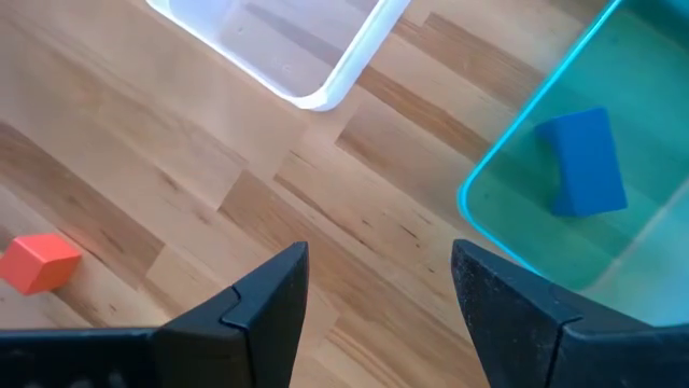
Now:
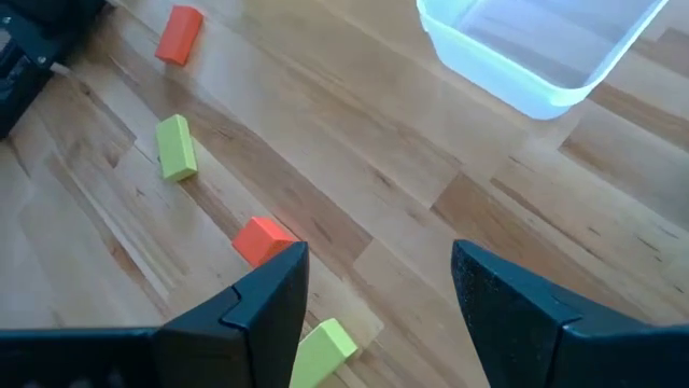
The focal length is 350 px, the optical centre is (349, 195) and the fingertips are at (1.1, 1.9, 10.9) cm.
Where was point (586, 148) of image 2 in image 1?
[359, 140]
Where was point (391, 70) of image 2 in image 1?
[166, 54]
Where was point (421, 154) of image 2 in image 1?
[206, 152]
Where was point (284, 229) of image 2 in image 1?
[72, 243]
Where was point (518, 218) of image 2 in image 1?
[300, 214]
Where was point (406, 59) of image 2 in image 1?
[182, 41]
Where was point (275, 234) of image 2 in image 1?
[48, 254]
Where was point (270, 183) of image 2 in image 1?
[49, 192]
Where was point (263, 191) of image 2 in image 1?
[41, 201]
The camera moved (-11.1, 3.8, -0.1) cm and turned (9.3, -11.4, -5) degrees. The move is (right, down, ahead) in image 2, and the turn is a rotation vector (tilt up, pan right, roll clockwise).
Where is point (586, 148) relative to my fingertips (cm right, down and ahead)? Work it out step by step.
Same point in image 1: (359, 140)
Lens distortion: small
Without the rotation = (359, 140) rotated by (-9.3, 11.4, 5) degrees = (432, 201)
Shift in x = 432 - 586 = -154 px
Pixels from centre = 432 - 349 = 83 px
Depth = (focal length × move right - pixels from centre × move ahead) / shift = (350 × (-11.1) - 83 × (-0.1)) / (-154) = (-3885 - (-8.3)) / (-154) = -3876.7 / (-154) = 25.2 cm
Right of the camera = (x - centre x) × depth / focal length = (586 - 349) × 25.2 / 350 = 17.1 cm
Down from the camera = (y - centre y) × depth / focal length = (148 - 195) × 25.2 / 350 = -3.4 cm
From the fingertips = (right, down, depth) - fingertips = (17.1, -3.4, 25.2) - (1.1, 1.9, 10.9) = (16.0, -5.3, 14.3) cm
Between the fingers? no
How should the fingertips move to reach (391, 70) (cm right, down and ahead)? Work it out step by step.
Same point in image 1: (166, 54)
Lens distortion: small
Without the rotation = (166, 54) rotated by (-9.3, 11.4, 5) degrees = (263, 114)
Shift in x = 263 - 391 = -128 px
Pixels from centre = 263 - 349 = -86 px
Depth = (focal length × move right - pixels from centre × move ahead) / shift = (350 × (-11.1) - (-86) × (-0.1)) / (-128) = (-3885 - 8.6) / (-128) = -3893.6 / (-128) = 30.4 cm
Right of the camera = (x - centre x) × depth / focal length = (391 - 349) × 30.4 / 350 = 3.6 cm
Down from the camera = (y - centre y) × depth / focal length = (70 - 195) × 30.4 / 350 = -10.9 cm
From the fingertips = (right, down, depth) - fingertips = (3.6, -10.9, 30.4) - (1.1, 1.9, 10.9) = (2.5, -12.8, 19.5) cm
Between the fingers? no
